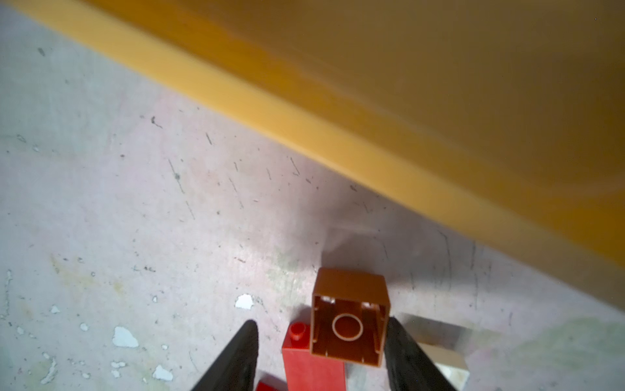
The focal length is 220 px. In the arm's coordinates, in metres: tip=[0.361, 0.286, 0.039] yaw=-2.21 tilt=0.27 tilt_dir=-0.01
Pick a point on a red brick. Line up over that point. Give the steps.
Red brick: pixel (310, 365)
Spot straight below the gripper: (318, 312)
Error right in the image ≈ -0.004 m
Error up in the image ≈ -0.032 m
Image right, in the arm's axes = (cos(yaw), sin(yaw)) = (cos(-2.21), sin(-2.21)) = (-0.597, -0.803)
Image up, in the arm's axes = (-sin(yaw), cos(yaw)) = (0.803, -0.597)
Move = error right × image right + error up × image up = -0.004 × (-0.597, -0.803) + (-0.032) × (0.803, -0.597) = (-0.023, 0.022) m
Target = tip + move = (0.361, 0.286) + (-0.023, 0.022) = (0.338, 0.308) m
Distance to move = √((-0.023)² + 0.022²) = 0.032 m
Lined up already (within 0.02 m)? 0.032 ≥ 0.02, so no
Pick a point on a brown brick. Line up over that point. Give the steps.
Brown brick: pixel (348, 324)
Spot straight below the gripper: (318, 312)
Error right in the image ≈ 0.014 m
Error up in the image ≈ -0.003 m
Image right, in the arm's axes = (cos(yaw), sin(yaw)) = (cos(-2.21), sin(-2.21)) = (-0.597, -0.803)
Image up, in the arm's axes = (-sin(yaw), cos(yaw)) = (0.803, -0.597)
Move = error right × image right + error up × image up = 0.014 × (-0.597, -0.803) + (-0.003) × (0.803, -0.597) = (-0.011, -0.009) m
Target = tip + move = (0.361, 0.286) + (-0.011, -0.009) = (0.350, 0.277) m
Distance to move = √((-0.011)² + (-0.009)²) = 0.014 m
Lined up already (within 0.02 m)? 0.014 < 0.02, so yes
